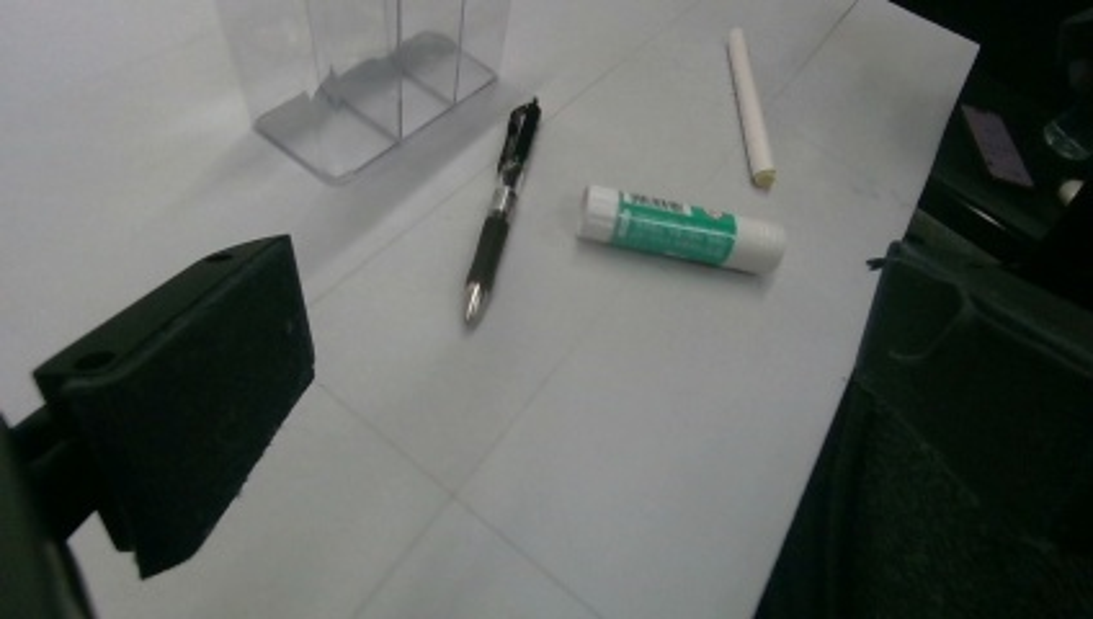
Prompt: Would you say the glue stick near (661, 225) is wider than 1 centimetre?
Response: Yes.

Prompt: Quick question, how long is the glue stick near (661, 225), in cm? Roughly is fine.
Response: 9 centimetres.

